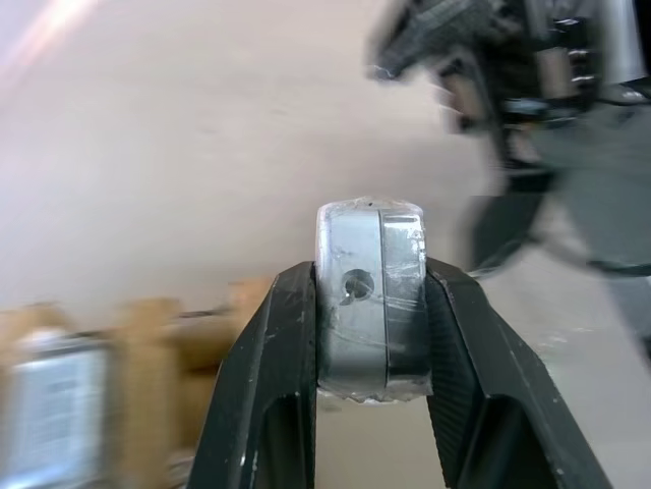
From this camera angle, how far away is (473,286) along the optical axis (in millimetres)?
77

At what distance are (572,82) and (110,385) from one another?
0.644 ft

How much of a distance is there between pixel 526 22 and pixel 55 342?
0.665 ft

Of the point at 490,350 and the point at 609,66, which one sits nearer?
the point at 490,350

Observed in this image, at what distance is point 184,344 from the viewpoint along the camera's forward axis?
0.158 metres

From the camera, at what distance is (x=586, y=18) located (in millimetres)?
138

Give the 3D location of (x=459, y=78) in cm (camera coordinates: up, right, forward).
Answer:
(6.8, 5.4, 16.2)

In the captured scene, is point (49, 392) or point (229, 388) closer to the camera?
point (229, 388)

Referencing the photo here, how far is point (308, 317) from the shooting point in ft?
0.236

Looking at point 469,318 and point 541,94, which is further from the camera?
point 541,94

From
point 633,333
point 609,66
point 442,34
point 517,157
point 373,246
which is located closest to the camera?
point 373,246

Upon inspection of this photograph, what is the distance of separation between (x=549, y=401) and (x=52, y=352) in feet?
0.508

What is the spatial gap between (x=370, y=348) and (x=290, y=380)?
0.022 metres

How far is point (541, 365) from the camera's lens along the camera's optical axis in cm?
6.2

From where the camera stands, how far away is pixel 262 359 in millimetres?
64

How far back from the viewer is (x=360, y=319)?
80 millimetres

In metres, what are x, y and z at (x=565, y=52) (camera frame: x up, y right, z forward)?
(0.069, 0.085, 0.141)

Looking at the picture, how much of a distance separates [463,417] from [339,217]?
1.81 inches

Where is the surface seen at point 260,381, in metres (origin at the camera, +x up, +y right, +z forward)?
(-0.021, -0.010, 0.061)

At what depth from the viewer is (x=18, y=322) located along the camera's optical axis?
152 millimetres

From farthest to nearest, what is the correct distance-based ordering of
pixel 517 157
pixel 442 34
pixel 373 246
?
pixel 517 157 > pixel 442 34 > pixel 373 246

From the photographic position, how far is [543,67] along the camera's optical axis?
0.470 feet

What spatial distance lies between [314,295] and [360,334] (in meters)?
0.012
